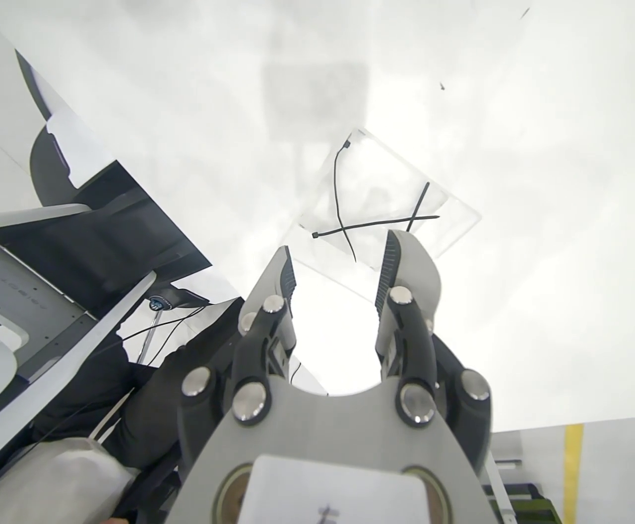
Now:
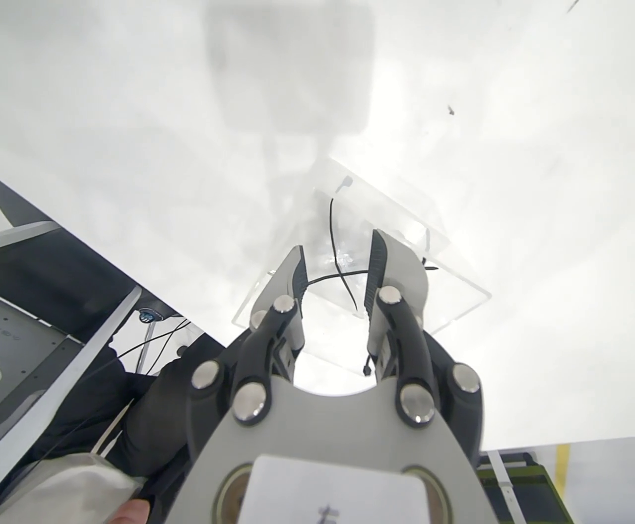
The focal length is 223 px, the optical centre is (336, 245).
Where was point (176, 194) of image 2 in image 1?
[228, 150]
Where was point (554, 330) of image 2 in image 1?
[534, 289]
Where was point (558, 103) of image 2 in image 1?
[521, 83]
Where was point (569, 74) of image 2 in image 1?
[526, 61]
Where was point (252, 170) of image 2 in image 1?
[290, 132]
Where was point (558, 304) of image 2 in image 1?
[535, 261]
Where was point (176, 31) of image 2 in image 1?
[250, 23]
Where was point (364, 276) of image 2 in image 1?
[371, 229]
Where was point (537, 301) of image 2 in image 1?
[517, 258]
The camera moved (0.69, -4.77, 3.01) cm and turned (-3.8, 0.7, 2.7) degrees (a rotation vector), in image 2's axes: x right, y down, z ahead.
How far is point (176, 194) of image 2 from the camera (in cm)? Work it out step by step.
In image 1: (228, 150)
Lens distortion: small
Without the rotation = (228, 150) rotated by (3.8, -0.7, -2.7) degrees = (216, 137)
Shift in y = 137 - 194 = -57 px
Pixels from centre = 137 - 245 = -108 px
Depth = (focal length * move down - pixels from centre * move ahead) / shift = (223 * (-4.77) - (-108) * 3.01) / (-57) = (-1063.71 - (-325.08)) / (-57) = -738.63 / (-57) = 13.0 cm
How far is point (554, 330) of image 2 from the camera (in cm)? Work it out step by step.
In image 1: (534, 289)
Lens distortion: small
Without the rotation = (534, 289) rotated by (3.8, -0.7, -2.7) degrees = (529, 264)
Shift in y = 264 - 330 = -66 px
Pixels from centre = 264 - 245 = 19 px
Depth = (focal length * move down - pixels from centre * move ahead) / shift = (223 * (-4.77) - 19 * 3.01) / (-66) = (-1063.71 - 57.19) / (-66) = -1120.9 / (-66) = 17.0 cm
